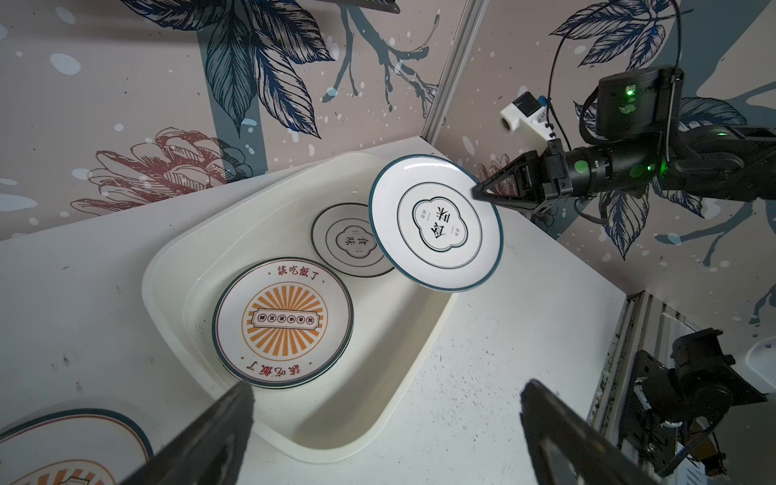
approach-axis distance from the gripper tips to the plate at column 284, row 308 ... 25 centimetres.
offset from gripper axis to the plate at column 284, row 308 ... Left: 14 centimetres, down: 17 centimetres.
